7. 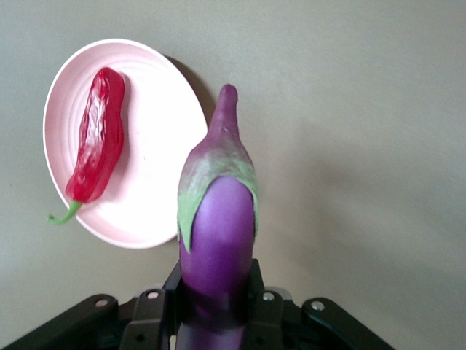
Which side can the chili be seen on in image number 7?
left
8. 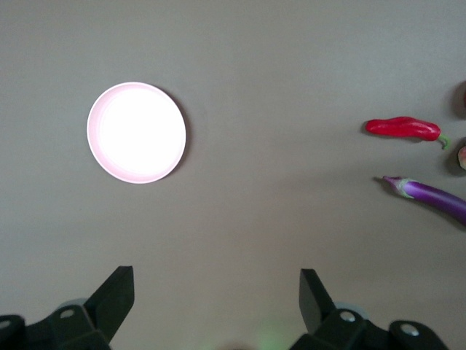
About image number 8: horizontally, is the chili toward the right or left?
right
